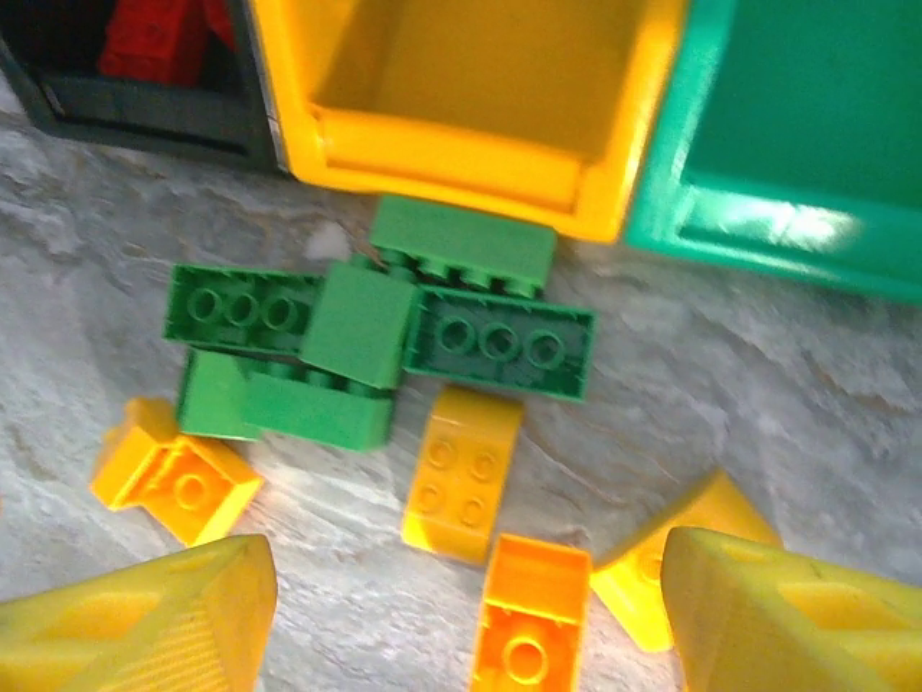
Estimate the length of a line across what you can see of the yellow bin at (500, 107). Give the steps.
Actual size ~ 12.0 cm
Edge pixels: (280, 121), (651, 121)
Size in pixels = 651 - 280 = 371 px
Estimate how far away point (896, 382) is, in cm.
19.5
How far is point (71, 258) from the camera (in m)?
0.259
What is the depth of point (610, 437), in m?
0.210
